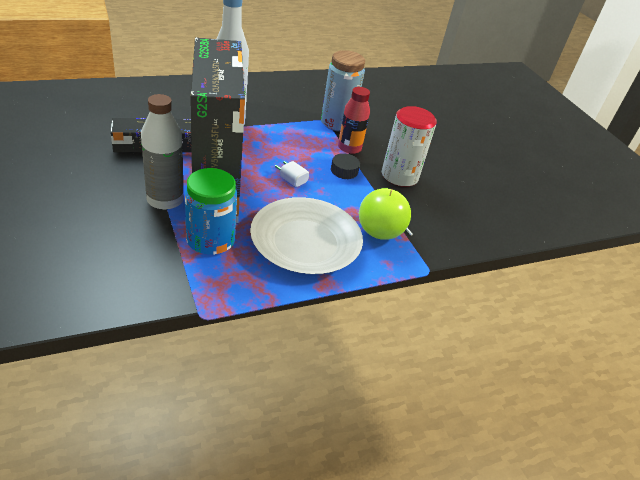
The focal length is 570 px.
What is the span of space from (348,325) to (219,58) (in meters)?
1.205

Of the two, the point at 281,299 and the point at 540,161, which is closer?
the point at 281,299

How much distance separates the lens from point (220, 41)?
813mm

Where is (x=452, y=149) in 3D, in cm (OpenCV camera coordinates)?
(25.3, -17.3, 108.4)

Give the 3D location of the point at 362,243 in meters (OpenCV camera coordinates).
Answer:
(0.061, 0.005, 0.817)

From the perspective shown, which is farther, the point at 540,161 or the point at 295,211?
the point at 540,161

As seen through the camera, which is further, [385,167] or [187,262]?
[385,167]

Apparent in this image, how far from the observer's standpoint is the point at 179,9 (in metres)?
3.490

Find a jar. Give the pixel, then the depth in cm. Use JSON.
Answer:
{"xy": [210, 211], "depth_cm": 72.7}

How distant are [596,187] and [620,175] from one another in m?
0.085

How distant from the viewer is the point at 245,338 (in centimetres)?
174.0

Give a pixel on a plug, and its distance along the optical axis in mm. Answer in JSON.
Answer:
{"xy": [293, 173], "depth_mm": 914}

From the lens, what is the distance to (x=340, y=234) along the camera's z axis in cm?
84.3

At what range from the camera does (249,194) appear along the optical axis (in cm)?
89.6

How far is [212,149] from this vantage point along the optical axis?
748mm

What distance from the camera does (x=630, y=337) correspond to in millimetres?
1969

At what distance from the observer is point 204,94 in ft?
2.289

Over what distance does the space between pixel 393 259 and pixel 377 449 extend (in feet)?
2.900

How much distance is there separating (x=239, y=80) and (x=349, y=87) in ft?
1.039
